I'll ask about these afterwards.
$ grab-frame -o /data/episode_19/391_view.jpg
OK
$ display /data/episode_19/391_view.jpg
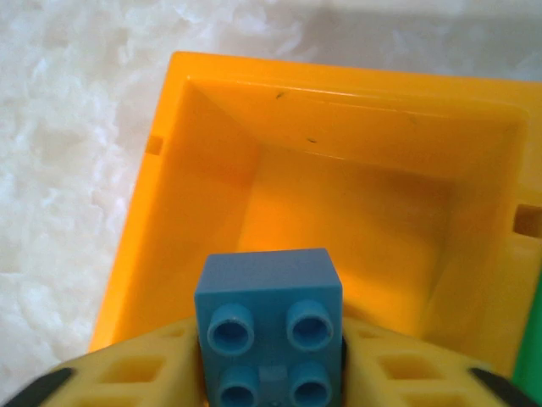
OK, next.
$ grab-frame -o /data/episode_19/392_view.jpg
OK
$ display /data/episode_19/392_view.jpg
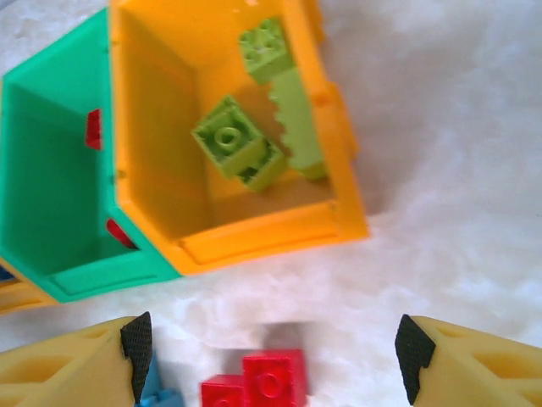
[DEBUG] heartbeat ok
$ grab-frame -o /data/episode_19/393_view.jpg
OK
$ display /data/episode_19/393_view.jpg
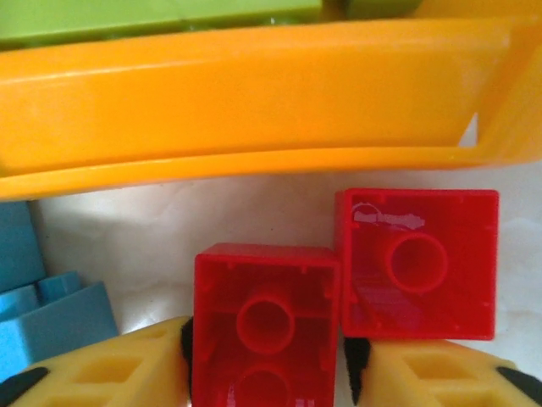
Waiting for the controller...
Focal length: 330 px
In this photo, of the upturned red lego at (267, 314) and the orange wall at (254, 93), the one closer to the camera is the orange wall.
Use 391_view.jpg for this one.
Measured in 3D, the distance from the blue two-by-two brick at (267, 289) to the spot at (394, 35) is sixteen centimetres.
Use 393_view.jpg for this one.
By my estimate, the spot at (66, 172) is six centimetres from the camera.
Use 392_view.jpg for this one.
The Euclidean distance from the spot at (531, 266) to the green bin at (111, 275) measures twenty-five centimetres.
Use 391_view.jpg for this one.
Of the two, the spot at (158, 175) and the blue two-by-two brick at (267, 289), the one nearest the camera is the blue two-by-two brick at (267, 289).
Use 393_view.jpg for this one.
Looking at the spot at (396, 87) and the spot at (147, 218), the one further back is the spot at (147, 218).
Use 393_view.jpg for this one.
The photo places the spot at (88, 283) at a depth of ten centimetres.
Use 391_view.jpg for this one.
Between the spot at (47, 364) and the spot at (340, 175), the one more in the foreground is the spot at (340, 175).
